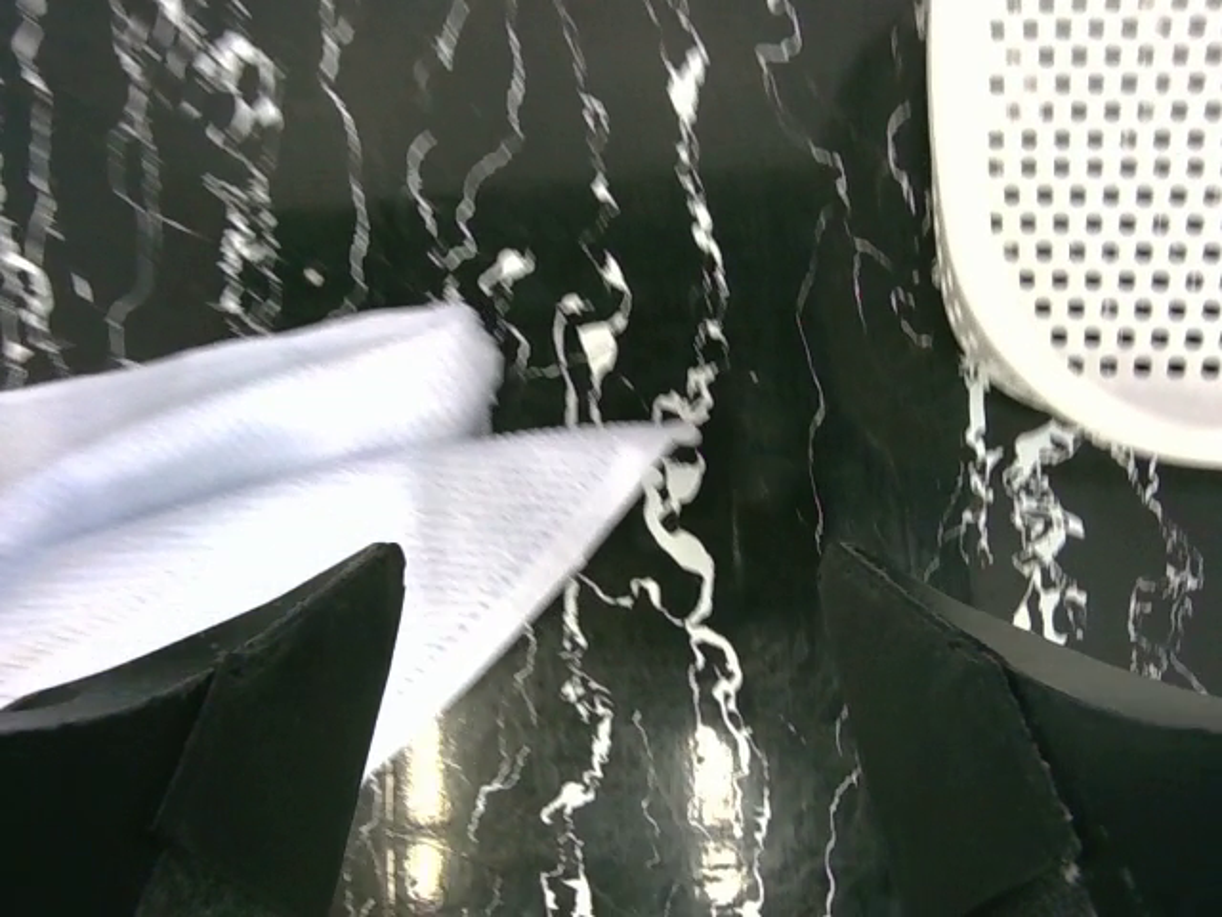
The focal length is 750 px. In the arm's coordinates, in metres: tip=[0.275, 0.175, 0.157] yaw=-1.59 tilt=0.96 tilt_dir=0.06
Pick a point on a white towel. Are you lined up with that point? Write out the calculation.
White towel: at (176, 488)
Going straight down, the gripper lands at: (657, 546)
Gap right in the picture: about -0.174 m
Gap up in the picture: about 0.023 m
Picture right, in the arm's axes = (cos(yaw), sin(yaw)) = (cos(-1.59), sin(-1.59)) = (-0.019, -1.000)
Picture up, in the arm's axes = (-sin(yaw), cos(yaw)) = (1.000, -0.019)
Move = gap right * picture right + gap up * picture up = -0.174 * (-0.019, -1.000) + 0.023 * (1.000, -0.019) = (0.026, 0.174) m
Target = tip + move = (0.275, 0.175) + (0.026, 0.174) = (0.301, 0.349) m
Length of the move = sqrt(0.026^2 + 0.174^2) = 0.176 m
Lined up (within 0.02 m)? 0.176 >= 0.02, so no
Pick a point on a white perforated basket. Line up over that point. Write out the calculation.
White perforated basket: at (1075, 109)
Going straight down, the gripper lands at: (657, 546)
Gap right in the picture: about 0.161 m
Gap up in the picture: about 0.163 m
Picture right, in the arm's axes = (cos(yaw), sin(yaw)) = (cos(-1.59), sin(-1.59)) = (-0.019, -1.000)
Picture up, in the arm's axes = (-sin(yaw), cos(yaw)) = (1.000, -0.019)
Move = gap right * picture right + gap up * picture up = 0.161 * (-0.019, -1.000) + 0.163 * (1.000, -0.019) = (0.160, -0.164) m
Target = tip + move = (0.275, 0.175) + (0.160, -0.164) = (0.435, 0.011) m
Length of the move = sqrt(0.160^2 + (-0.164)^2) = 0.229 m
Already lined up (within 0.02 m)? 0.229 >= 0.02, so no
